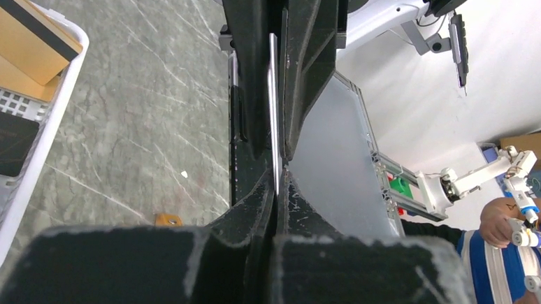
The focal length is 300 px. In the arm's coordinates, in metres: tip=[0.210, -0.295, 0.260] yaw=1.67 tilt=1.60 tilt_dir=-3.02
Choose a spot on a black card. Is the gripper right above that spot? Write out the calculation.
Black card: at (17, 128)
Spot straight below the gripper: (106, 281)
Error right in the picture ≈ -0.128 m
Error up in the picture ≈ 0.102 m
Picture right, in the arm's axes = (cos(yaw), sin(yaw)) = (cos(1.67), sin(1.67)) = (-0.099, 0.995)
Picture up, in the arm's axes = (-sin(yaw), cos(yaw)) = (-0.995, -0.099)
Move = error right × picture right + error up × picture up = -0.128 × (-0.099, 0.995) + 0.102 × (-0.995, -0.099) = (-0.089, -0.137) m
Target = tip + move = (0.210, -0.295) + (-0.089, -0.137) = (0.121, -0.432) m
Distance to move = √((-0.089)² + (-0.137)²) = 0.163 m
Lined up (within 0.02 m)? 0.163 ≥ 0.02, so no
